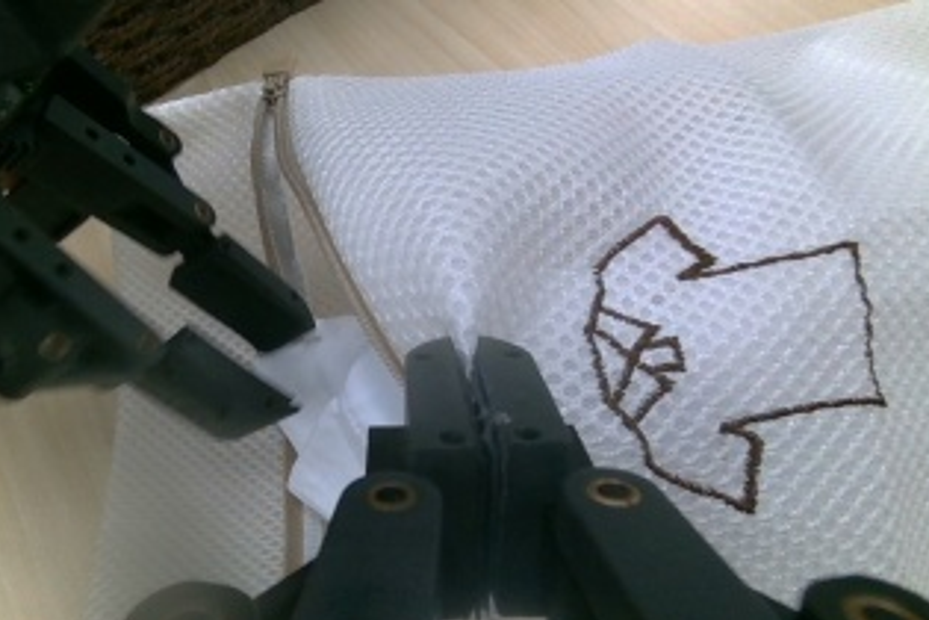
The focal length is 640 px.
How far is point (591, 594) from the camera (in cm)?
6.5
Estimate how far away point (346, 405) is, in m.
0.20
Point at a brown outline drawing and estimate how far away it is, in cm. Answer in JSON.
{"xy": [700, 273], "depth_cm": 16.6}
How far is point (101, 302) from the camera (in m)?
0.14
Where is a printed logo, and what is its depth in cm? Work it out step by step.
Location: (729, 343)
Endpoints: (591, 348), (880, 389)
Size in pixels = sqrt((880 - 591)^2 + (389 - 348)^2) = 292 px
Actual size: about 7.3 cm
Distance from the camera = focal length * actual size / size in pixels = 640 * 7.3 / 292 = 16.0 cm
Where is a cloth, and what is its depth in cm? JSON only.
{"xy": [726, 219], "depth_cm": 17.2}
